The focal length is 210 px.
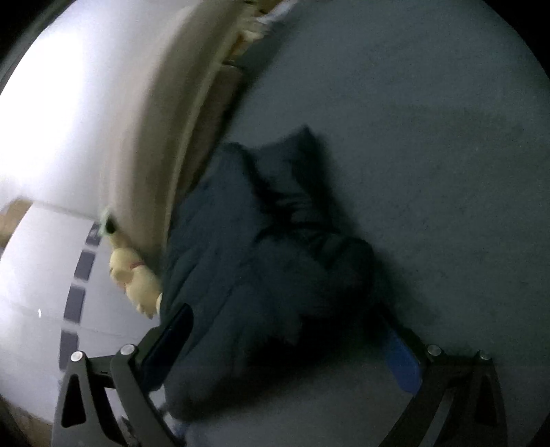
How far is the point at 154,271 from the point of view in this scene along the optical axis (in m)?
0.84

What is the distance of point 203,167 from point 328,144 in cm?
49.5

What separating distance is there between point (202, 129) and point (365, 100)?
1.640 feet

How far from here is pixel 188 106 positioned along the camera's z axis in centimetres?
45.3

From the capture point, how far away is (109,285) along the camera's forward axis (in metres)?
1.25

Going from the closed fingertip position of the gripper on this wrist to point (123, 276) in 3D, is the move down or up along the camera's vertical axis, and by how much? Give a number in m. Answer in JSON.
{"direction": "down", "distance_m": 0.113}

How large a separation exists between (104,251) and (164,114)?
161.2 cm

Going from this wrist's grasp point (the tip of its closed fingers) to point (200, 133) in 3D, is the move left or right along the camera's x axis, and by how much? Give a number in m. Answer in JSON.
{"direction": "left", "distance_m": 0.244}

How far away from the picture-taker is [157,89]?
38.5 cm

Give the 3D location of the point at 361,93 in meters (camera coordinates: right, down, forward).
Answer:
(0.115, -0.205, 0.230)

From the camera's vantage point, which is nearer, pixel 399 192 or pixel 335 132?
pixel 399 192

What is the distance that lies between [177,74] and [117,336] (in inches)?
62.86

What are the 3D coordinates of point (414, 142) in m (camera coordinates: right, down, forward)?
(0.134, -0.096, 0.164)

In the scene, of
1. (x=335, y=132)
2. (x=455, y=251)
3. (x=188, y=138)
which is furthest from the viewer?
(x=188, y=138)

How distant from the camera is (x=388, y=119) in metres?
0.19

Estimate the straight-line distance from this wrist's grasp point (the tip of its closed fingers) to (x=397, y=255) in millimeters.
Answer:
104

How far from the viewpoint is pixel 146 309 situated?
0.67m

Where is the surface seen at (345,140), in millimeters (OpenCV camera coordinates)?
(81, -122, 232)

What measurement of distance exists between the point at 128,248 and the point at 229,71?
2.542ft

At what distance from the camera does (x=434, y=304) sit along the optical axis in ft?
0.40

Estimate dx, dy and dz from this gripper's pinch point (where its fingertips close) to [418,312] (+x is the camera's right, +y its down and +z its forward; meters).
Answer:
(0.106, 0.021, 0.002)

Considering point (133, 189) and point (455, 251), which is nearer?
point (455, 251)

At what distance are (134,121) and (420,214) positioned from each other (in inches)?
27.77

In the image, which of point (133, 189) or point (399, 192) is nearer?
point (399, 192)

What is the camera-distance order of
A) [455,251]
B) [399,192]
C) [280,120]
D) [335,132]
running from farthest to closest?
[280,120] → [335,132] → [399,192] → [455,251]

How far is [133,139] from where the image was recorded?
46.5 centimetres

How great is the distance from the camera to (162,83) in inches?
14.92
